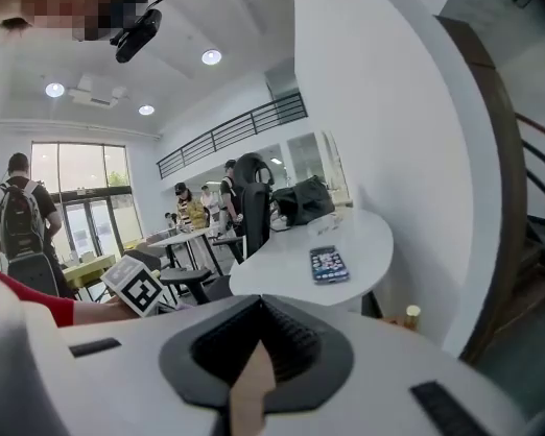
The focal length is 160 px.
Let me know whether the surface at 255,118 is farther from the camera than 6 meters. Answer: no
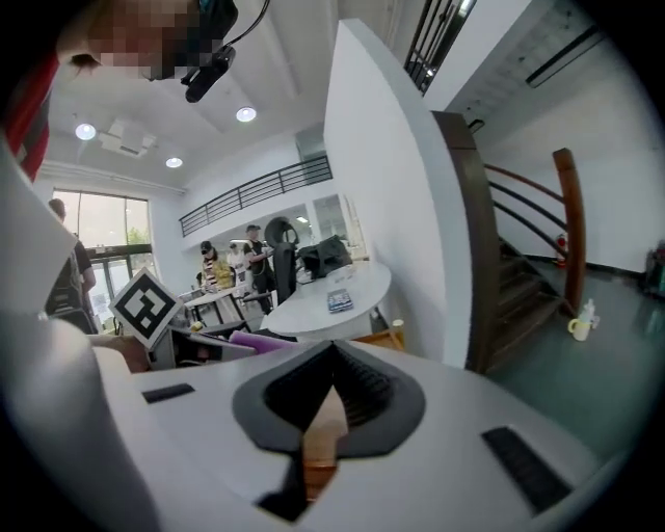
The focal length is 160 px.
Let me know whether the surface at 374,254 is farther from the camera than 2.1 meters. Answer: no
